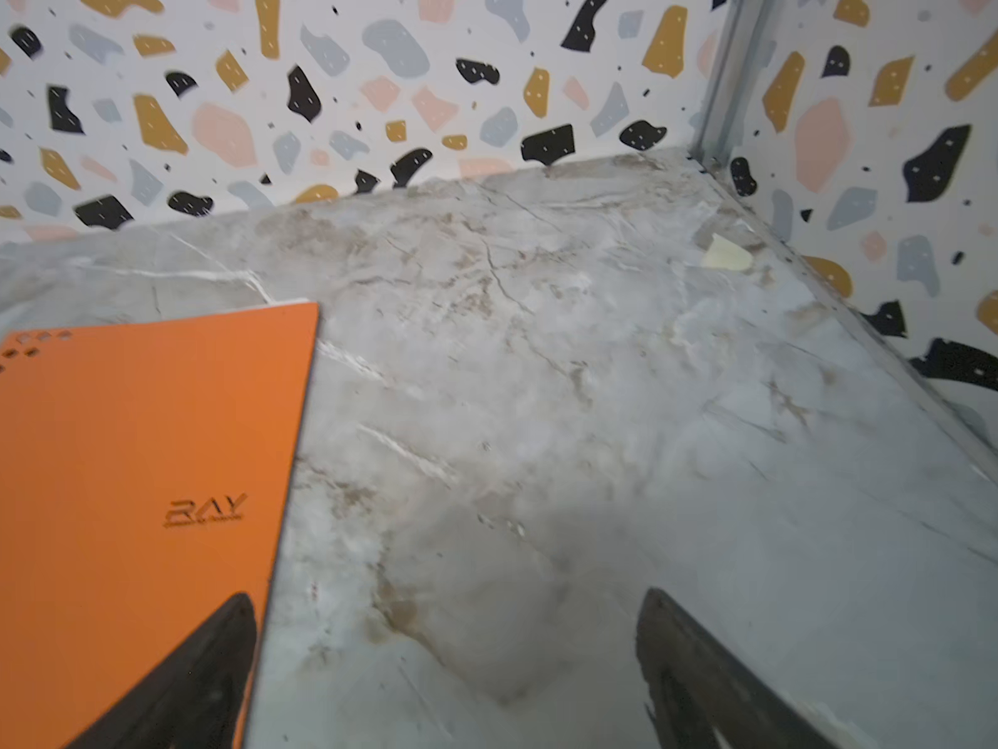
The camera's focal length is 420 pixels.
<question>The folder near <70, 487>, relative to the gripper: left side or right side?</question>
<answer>Left</answer>
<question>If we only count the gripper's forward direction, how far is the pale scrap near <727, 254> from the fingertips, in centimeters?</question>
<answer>24.3 cm</answer>
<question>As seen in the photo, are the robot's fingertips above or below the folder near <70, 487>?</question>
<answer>Below</answer>
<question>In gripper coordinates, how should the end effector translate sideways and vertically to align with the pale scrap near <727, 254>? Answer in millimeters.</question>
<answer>Right by 206 mm and up by 22 mm</answer>
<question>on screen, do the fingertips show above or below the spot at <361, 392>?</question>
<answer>Below</answer>
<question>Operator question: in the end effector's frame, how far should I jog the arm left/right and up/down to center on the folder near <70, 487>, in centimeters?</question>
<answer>Left by 21.3 cm and down by 7.5 cm</answer>
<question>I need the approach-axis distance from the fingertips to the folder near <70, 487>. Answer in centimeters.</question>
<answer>12.7 cm</answer>
